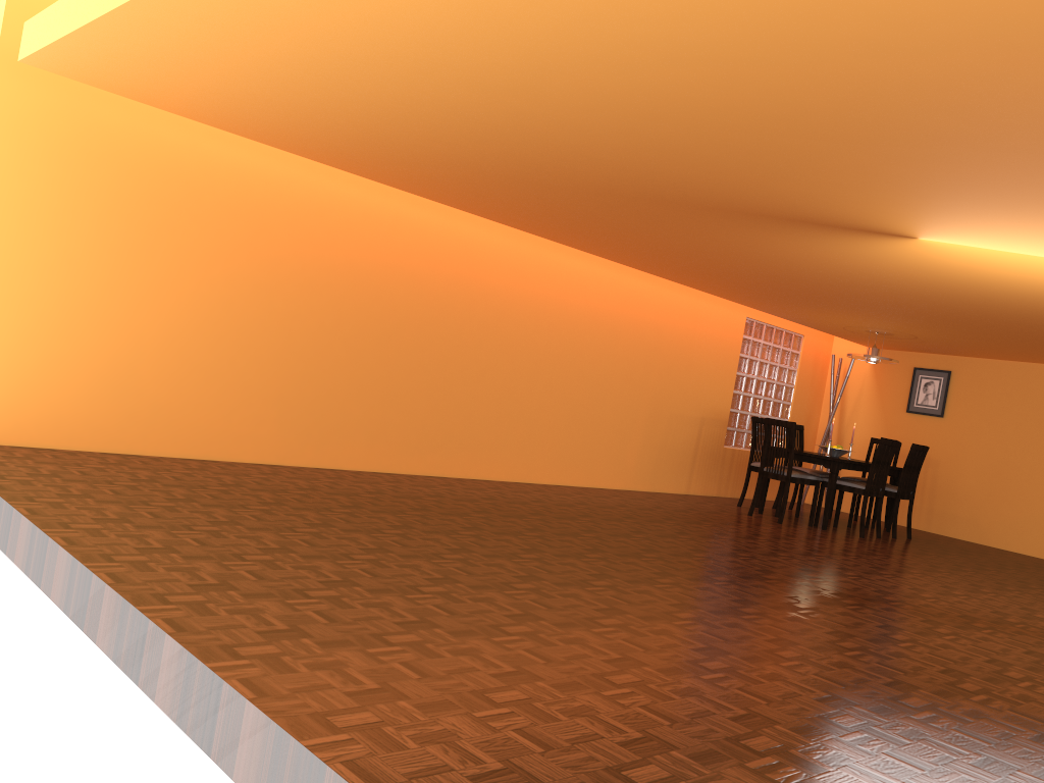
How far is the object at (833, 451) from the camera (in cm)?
773.0
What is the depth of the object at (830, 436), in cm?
749.1
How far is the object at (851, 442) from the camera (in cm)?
792.2
